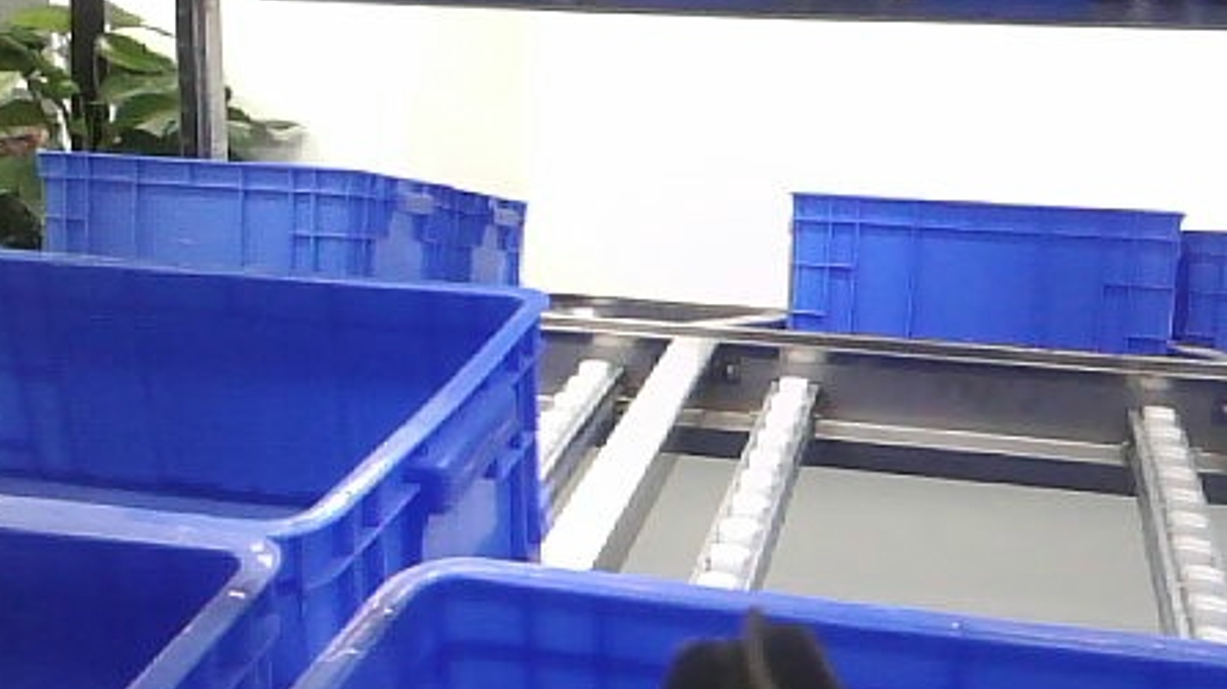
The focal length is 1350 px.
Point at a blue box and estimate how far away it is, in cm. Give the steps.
Pixel: (1047, 275)
Edges: (790, 262), (1174, 284)
Apparent size = √((1174 - 790)² + (284 - 262)²) = 385 px
True size ≈ 41.7 cm
Distance = focal length × true size / apparent size = 1350 × 41.7 / 385 = 146.2 cm
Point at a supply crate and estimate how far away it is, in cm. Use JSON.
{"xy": [53, 684], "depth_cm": 57.5}
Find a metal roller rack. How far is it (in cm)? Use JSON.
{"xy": [956, 404], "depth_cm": 116.3}
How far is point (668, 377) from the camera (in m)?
1.107
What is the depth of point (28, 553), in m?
0.551
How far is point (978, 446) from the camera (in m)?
1.149
